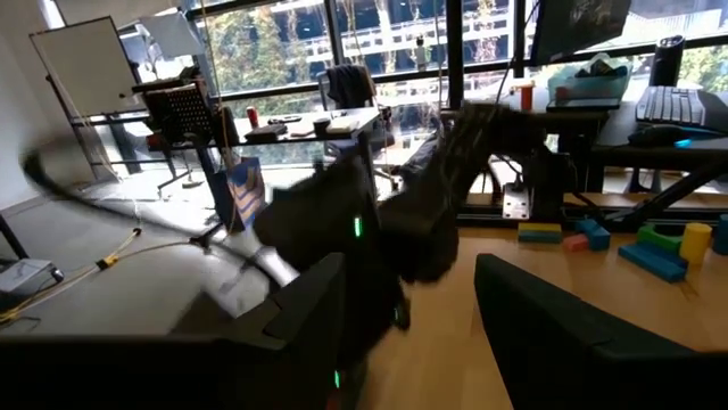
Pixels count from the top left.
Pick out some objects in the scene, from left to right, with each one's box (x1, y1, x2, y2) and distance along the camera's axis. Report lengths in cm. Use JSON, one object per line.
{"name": "whiteboard", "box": [31, 17, 144, 116], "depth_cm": 361.7}
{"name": "black office chair", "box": [317, 65, 396, 190], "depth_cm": 309.6}
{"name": "black monitor", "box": [531, 0, 631, 65], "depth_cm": 97.9}
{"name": "clear plastic bin", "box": [548, 63, 632, 101], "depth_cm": 94.4}
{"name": "red wooden block", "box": [563, 233, 589, 252], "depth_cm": 64.3}
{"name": "blue wooden block", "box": [585, 227, 611, 251], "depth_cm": 62.8}
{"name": "blue wooden block", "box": [618, 244, 686, 282], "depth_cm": 54.4}
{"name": "black computer mouse", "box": [628, 124, 687, 148], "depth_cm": 85.7}
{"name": "blue wooden block", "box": [636, 241, 688, 269], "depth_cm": 60.1}
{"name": "green wooden block", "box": [637, 224, 682, 254], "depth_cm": 61.5}
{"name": "yellow wooden cylinder", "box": [679, 223, 712, 264], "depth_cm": 56.4}

